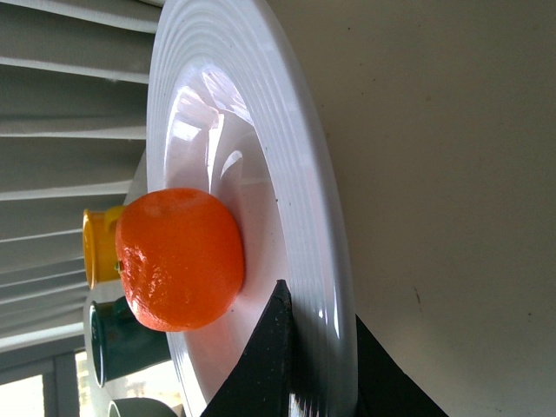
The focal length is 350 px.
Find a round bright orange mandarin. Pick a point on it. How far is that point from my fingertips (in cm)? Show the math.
Where the fingertips would meet: pixel (305, 290), depth: about 10.0 cm
Round bright orange mandarin: pixel (178, 239), depth: about 14.6 cm
Ahead = object depth - fingertip depth = 14.6 - 10.0 = 4.6 cm
Right of the fingertips: about -5.0 cm
Down from the fingertips: about -1.1 cm
Straight-line distance = sqrt(ahead^2 + right^2 + down^2) = sqrt(4.6^2 + (-5.0)^2 + (-1.1)^2) = 6.9 cm
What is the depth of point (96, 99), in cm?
33.0
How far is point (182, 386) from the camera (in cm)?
20.0
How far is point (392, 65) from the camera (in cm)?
11.1
